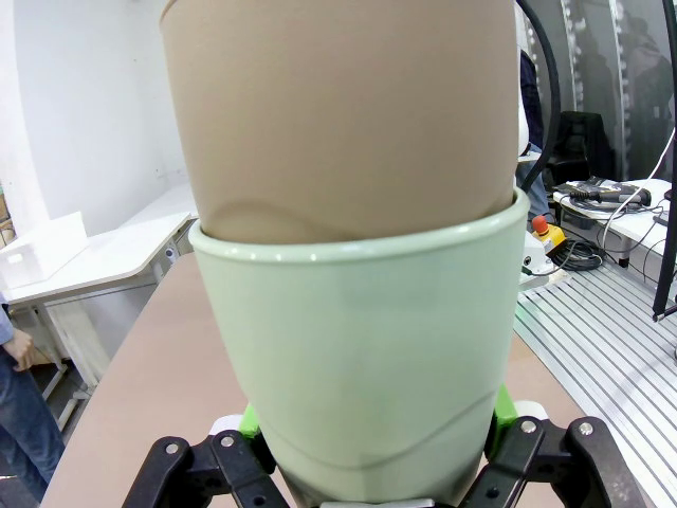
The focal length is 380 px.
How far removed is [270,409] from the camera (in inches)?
3.19

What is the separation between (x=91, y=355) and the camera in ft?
5.58

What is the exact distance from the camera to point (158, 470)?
0.08 meters

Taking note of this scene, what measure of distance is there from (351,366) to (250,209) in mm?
33

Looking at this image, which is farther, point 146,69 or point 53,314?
point 146,69

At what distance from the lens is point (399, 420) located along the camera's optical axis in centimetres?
7.4

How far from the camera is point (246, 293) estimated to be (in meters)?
0.07

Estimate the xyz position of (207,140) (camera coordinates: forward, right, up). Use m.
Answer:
(0.062, -0.023, 0.021)

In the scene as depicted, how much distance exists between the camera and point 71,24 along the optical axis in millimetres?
1641

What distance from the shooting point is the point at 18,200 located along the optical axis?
4.556 feet

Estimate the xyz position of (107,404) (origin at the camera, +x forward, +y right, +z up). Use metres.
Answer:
(0.436, -0.325, -0.199)

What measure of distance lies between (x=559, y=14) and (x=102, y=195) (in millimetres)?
4093

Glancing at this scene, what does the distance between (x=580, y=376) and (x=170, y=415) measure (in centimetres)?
61.6

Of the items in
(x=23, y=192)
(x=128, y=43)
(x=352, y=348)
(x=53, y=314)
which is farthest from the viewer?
(x=128, y=43)

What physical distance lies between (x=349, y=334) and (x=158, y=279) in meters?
1.22

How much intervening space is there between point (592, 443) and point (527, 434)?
18 millimetres

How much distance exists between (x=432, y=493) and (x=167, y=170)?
3.61m

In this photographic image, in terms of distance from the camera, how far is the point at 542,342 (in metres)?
0.63

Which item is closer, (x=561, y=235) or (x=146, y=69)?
(x=561, y=235)

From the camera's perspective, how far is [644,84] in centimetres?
213.4

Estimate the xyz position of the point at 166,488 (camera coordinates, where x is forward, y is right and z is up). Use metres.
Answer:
(0.074, -0.042, -0.054)

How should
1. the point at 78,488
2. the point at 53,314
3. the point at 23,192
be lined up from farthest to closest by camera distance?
the point at 53,314 → the point at 23,192 → the point at 78,488

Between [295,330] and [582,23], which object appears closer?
[295,330]
